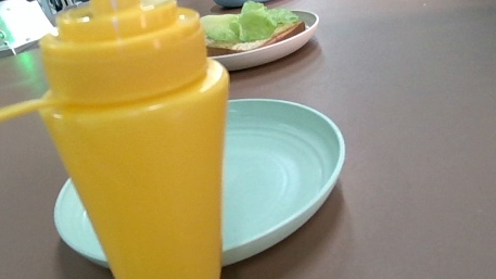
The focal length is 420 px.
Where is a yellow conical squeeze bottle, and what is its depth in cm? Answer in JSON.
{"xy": [136, 126], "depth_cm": 8.5}
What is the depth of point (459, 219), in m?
0.225
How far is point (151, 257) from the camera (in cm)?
10.3
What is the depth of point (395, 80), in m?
0.391
